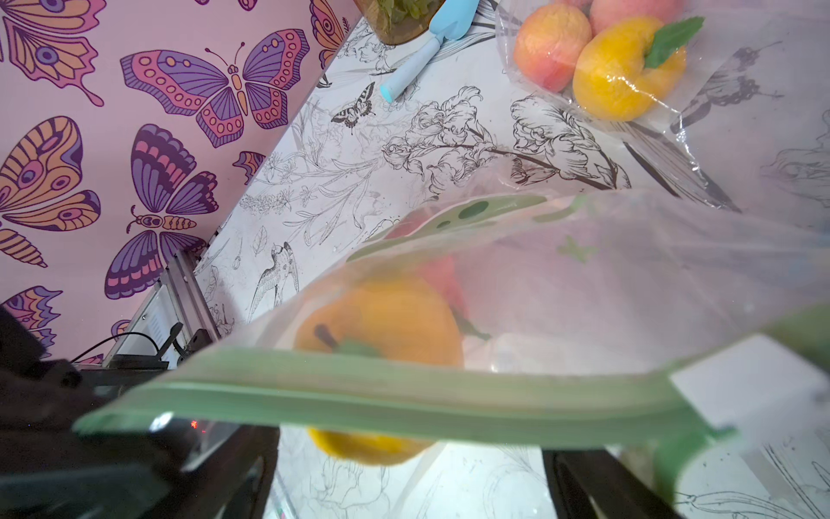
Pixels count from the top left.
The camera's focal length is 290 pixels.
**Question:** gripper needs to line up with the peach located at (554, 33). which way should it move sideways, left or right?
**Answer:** Right.

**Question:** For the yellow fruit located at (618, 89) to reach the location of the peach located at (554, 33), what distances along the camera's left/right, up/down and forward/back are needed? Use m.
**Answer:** 0.036m left, 0.061m up, 0.028m forward.

